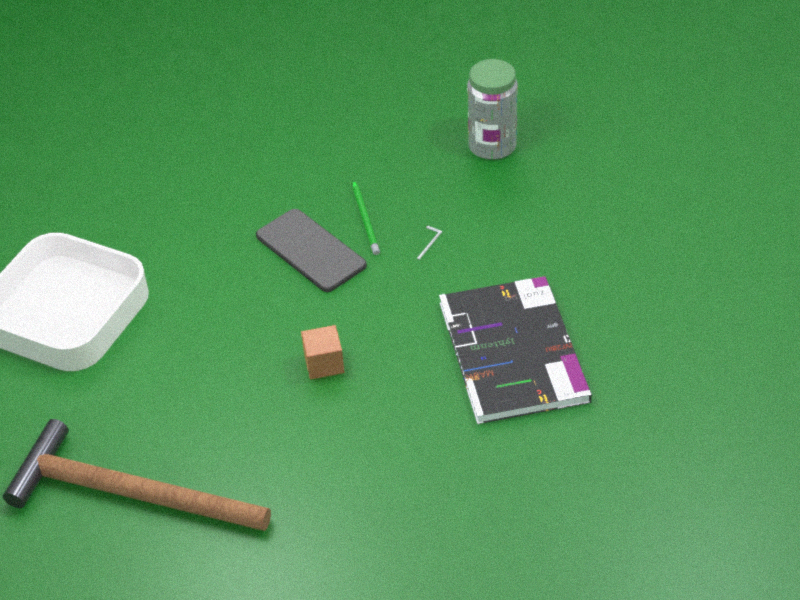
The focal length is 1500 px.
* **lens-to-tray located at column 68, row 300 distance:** 1.90 m.
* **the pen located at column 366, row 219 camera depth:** 1.97 m.
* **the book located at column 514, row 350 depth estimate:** 1.79 m.
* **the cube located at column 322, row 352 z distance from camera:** 1.77 m.
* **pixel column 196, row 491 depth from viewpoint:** 1.66 m.
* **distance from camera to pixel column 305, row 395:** 1.78 m.
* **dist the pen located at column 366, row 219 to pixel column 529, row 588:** 0.59 m.
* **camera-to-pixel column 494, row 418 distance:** 1.74 m.
